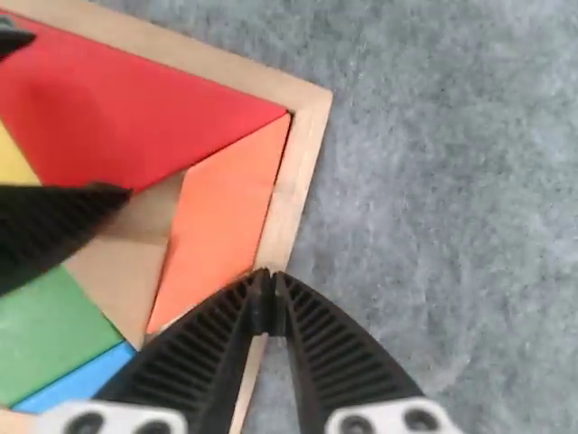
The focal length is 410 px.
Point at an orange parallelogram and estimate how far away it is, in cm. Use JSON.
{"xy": [221, 218], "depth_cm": 12.5}
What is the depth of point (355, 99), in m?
0.136
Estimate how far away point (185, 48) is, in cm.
12.1
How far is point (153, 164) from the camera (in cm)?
11.8
